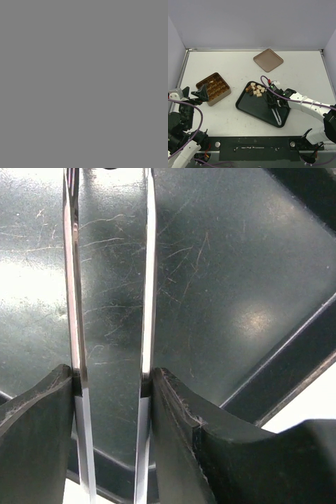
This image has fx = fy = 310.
Query: How far is point (133,275) from me, looking through this camera? No need to be exact. Spell it out.
Result: Seven inches.
Query: How far is the tweezers at (72,308) from me, looking through this camera? No need to be exact. Spell it out.
Result: Five inches.
Query: How far is point (0,376) from me, looking through this camera? No need to be exact. Spell it out.
Result: Eight inches.
Query: How far is point (273,197) from me, looking through this camera? No need to be exact. Spell it out.
Result: Seven inches.
Query: How far is point (287,392) from me, looking through this camera? No need to be exact. Spell it out.
Result: Eight inches.
Query: How far is point (95,393) from me, looking through this camera? No need to be exact. Spell it out.
Result: Eight inches.
